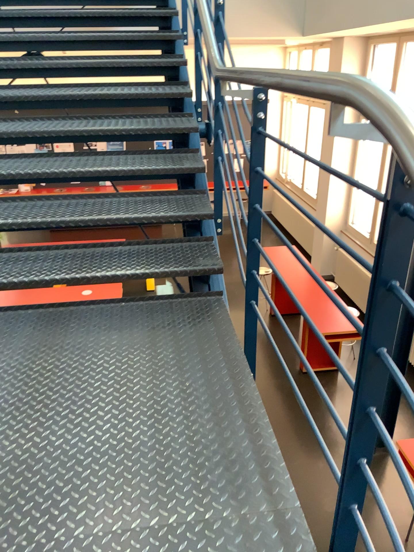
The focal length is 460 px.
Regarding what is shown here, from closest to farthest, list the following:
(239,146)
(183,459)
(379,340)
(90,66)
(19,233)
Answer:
(379,340) → (183,459) → (239,146) → (19,233) → (90,66)

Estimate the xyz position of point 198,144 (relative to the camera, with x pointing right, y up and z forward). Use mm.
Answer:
(-44, 715, 2631)

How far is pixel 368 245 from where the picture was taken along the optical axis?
0.86 metres

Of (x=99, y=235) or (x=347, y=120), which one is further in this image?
(x=99, y=235)

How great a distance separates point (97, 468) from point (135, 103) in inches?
95.0

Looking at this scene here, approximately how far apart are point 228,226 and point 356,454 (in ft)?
4.39

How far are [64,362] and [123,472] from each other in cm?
59

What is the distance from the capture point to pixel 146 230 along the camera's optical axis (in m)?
2.39

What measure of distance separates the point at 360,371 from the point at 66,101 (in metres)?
2.69

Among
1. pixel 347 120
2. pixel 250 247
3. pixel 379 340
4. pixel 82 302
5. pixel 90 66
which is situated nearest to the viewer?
pixel 347 120

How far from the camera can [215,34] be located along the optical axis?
1720 millimetres

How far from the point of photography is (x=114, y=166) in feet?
8.23

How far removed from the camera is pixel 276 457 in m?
1.29

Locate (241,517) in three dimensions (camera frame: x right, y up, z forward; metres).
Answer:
(0.09, -0.60, 1.13)

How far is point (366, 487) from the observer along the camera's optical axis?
945 millimetres

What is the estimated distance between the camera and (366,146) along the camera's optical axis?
2.69 feet

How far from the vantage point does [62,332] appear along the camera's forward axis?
1.91m

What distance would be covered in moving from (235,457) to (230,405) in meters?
0.22

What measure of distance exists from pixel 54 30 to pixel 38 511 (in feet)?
11.0

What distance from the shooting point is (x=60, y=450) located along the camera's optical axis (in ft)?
4.33

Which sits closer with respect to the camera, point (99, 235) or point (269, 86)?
point (269, 86)

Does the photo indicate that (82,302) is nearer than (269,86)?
No

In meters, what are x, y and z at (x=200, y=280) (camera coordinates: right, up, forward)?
(-0.03, -0.05, 2.19)
